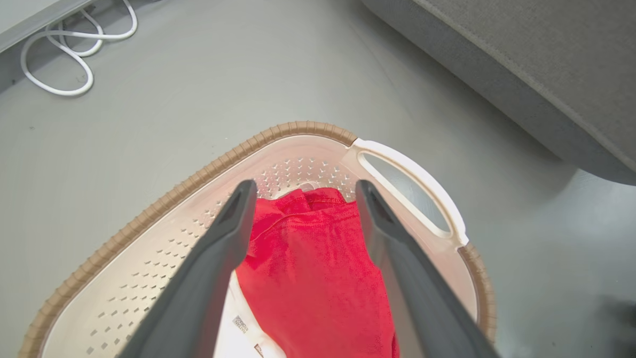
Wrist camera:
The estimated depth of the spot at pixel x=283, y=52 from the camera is 43 cm.
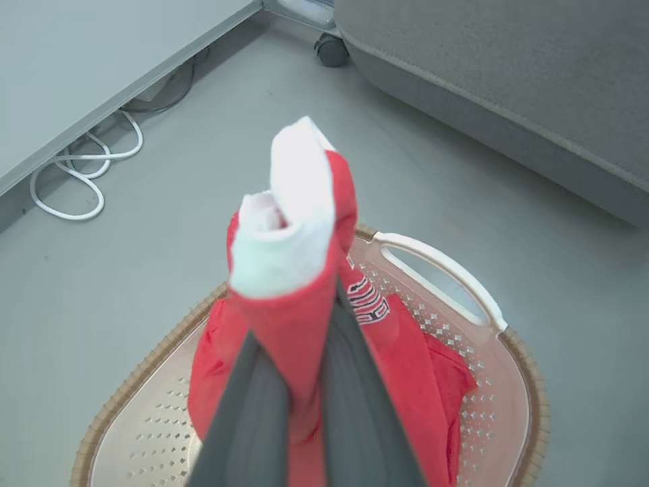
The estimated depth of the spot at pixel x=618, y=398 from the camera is 35 cm.
